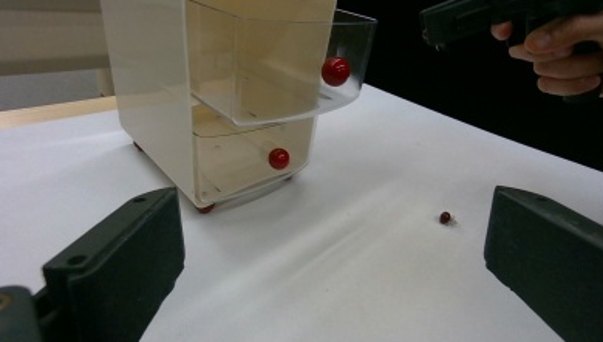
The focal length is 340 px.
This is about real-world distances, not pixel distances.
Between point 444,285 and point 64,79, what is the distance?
154.2cm

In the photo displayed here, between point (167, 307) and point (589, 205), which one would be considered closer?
point (167, 307)

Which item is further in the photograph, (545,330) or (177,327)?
(545,330)

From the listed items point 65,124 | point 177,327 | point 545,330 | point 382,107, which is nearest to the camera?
point 177,327

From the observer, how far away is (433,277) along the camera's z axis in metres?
0.26

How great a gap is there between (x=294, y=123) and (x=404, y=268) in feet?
0.50

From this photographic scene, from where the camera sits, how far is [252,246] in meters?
0.26

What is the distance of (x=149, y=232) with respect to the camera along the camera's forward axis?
3.04 inches

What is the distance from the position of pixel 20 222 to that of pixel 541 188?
538 mm

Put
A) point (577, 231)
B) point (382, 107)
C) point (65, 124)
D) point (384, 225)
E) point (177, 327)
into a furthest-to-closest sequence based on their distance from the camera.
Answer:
point (382, 107), point (65, 124), point (384, 225), point (177, 327), point (577, 231)

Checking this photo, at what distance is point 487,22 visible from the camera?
0.775ft

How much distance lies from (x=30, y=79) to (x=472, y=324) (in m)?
1.59

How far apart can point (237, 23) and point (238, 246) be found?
0.16 meters

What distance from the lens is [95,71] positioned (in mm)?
1359

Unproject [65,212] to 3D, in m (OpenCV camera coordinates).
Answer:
(-0.186, 0.033, 0.266)

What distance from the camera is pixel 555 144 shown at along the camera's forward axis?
69.8 centimetres

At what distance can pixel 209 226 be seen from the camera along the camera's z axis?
276 millimetres

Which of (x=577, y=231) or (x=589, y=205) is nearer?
(x=577, y=231)

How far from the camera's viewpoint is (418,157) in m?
0.44

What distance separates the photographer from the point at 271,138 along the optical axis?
286 millimetres

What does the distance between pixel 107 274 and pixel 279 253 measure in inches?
8.04

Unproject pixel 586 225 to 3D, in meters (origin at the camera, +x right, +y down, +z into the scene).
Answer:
(0.058, 0.011, 0.066)

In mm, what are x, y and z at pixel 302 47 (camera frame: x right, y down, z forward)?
(1, -70, 191)
